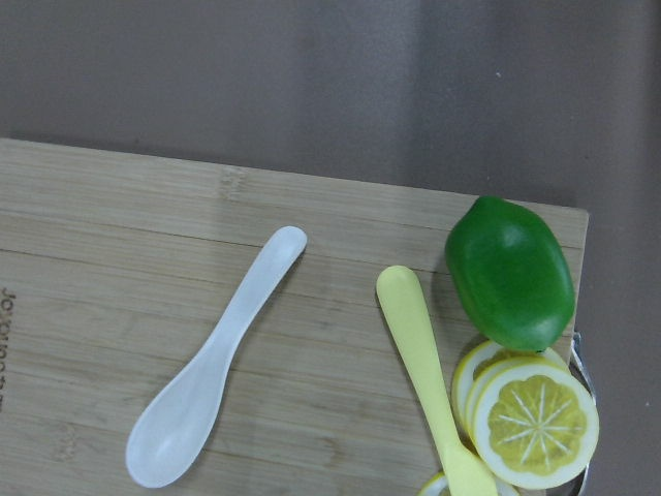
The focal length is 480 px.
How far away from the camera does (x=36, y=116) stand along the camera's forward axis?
28.6 cm

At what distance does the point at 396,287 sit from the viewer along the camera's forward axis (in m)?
0.241

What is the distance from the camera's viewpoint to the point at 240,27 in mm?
277

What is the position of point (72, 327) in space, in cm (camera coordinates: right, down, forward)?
(-14.4, 4.5, 26.5)

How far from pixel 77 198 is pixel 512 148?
0.242 metres

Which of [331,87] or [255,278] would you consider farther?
[331,87]

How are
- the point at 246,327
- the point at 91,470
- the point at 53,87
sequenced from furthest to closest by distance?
1. the point at 53,87
2. the point at 91,470
3. the point at 246,327

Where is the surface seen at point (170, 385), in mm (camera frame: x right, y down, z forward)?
(-84, 73, 249)

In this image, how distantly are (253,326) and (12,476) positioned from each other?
6.37 inches

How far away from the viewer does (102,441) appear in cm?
26.1

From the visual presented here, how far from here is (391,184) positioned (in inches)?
10.46

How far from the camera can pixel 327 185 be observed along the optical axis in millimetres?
254

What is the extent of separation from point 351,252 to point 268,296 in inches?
1.93

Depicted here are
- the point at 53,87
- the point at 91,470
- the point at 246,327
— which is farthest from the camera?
the point at 53,87

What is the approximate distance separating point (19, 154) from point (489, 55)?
0.270m

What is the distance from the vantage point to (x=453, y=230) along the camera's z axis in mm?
217

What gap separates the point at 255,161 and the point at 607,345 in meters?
0.216

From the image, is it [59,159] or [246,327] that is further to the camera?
[59,159]

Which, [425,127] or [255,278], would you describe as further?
[425,127]

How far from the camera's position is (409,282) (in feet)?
0.789

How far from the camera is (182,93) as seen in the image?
0.914 feet

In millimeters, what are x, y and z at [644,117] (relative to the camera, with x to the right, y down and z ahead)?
(168, -69, 255)

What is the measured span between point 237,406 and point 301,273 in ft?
0.259
